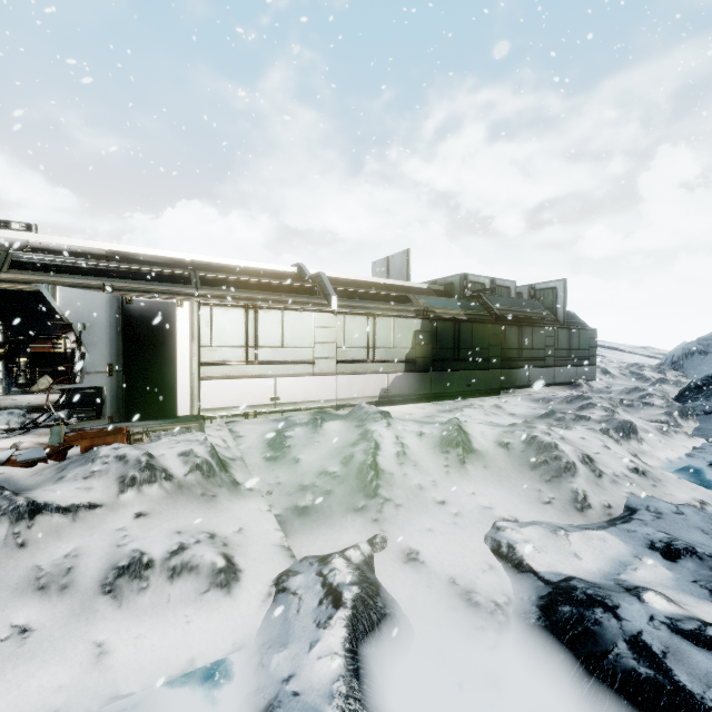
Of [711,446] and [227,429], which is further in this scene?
[711,446]

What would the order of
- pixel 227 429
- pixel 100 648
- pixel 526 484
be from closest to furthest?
pixel 100 648 → pixel 526 484 → pixel 227 429

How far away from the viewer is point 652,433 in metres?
10.2

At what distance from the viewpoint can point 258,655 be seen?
10.7 ft

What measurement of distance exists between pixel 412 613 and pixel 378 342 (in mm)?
7836

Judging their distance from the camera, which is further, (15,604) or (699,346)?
(699,346)

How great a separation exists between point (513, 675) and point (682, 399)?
17.1m

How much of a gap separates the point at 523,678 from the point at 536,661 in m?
0.20

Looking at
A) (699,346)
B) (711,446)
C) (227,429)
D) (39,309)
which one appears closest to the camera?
(227,429)

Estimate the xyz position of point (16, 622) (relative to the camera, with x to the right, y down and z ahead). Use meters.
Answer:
(-3.03, 2.37, 3.17)

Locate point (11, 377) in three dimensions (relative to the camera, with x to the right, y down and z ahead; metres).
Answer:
(-11.69, 0.74, 12.09)

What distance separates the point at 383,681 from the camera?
3.09 meters

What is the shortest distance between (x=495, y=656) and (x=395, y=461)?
327cm

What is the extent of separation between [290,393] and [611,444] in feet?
25.2

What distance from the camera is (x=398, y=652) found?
338cm

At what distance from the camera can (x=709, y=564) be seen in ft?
13.8

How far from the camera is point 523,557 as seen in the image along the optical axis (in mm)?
4500

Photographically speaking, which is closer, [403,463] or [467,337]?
[403,463]

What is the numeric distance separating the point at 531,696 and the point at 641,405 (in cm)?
1285

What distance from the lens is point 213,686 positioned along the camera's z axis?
10.4ft

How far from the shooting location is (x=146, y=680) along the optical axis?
301 cm

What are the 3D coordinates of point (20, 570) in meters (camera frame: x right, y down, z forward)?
(-3.35, 2.14, 3.56)

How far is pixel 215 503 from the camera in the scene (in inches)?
202
